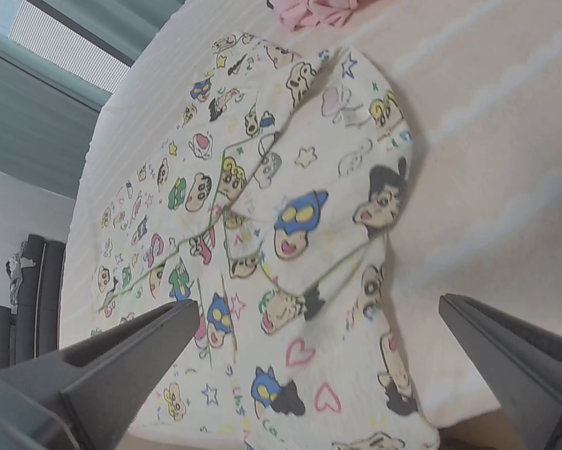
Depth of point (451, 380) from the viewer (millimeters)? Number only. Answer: 130
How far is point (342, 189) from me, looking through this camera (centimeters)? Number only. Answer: 17.9
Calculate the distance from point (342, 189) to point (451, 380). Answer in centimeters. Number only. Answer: 14.1
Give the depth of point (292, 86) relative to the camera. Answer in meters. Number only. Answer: 0.238
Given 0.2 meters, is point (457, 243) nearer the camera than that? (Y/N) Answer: Y.
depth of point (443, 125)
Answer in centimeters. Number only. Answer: 15.5
